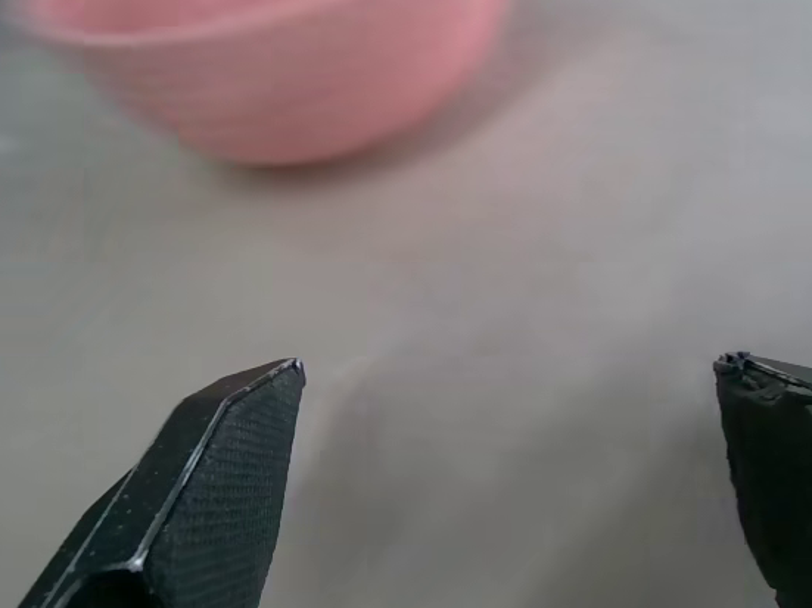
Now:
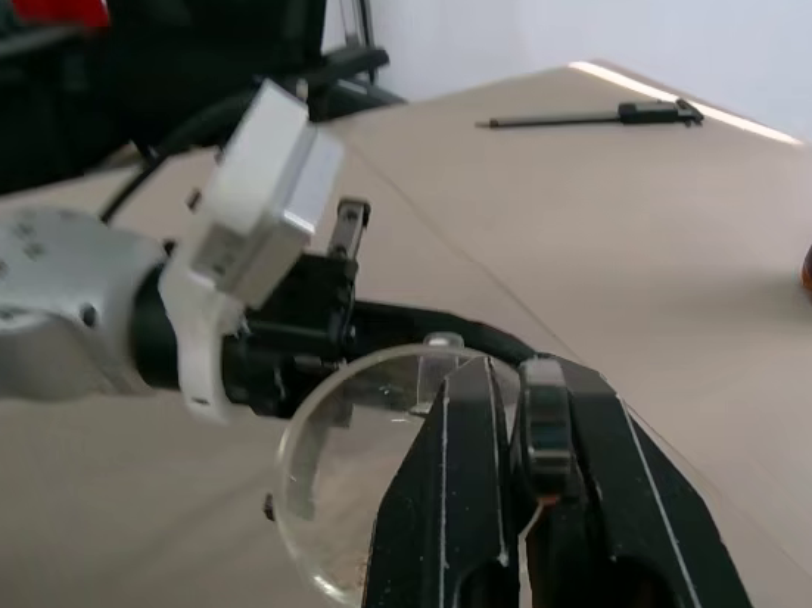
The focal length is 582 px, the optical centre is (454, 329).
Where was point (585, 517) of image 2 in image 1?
on the gripper
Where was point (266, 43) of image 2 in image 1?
out of view
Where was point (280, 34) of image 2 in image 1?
out of view
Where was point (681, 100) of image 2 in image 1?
out of view
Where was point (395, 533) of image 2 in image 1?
on the gripper
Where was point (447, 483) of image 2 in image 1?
on the gripper
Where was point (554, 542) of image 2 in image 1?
on the gripper
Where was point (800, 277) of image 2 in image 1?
out of view
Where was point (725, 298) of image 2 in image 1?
out of view
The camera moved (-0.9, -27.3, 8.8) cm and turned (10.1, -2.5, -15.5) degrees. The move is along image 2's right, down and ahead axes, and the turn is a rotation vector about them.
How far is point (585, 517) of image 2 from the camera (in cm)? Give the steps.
In image 1: it moves with the camera, so can't triangulate
Depth ≈ 6.3 cm
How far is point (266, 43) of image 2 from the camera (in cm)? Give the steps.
In image 1: out of view, so can't triangulate
Depth ≈ 95.8 cm
